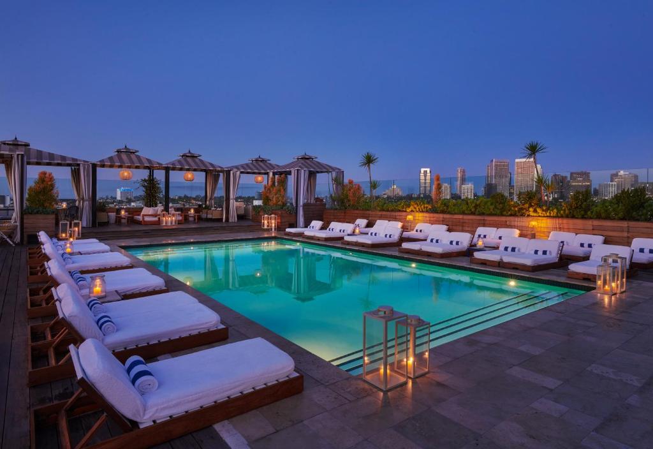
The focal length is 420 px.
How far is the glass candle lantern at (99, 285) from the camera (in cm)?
454.3
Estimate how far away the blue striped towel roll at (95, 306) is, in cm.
371.3
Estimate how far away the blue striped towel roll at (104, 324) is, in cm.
326.2
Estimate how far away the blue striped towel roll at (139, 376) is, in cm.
236.3
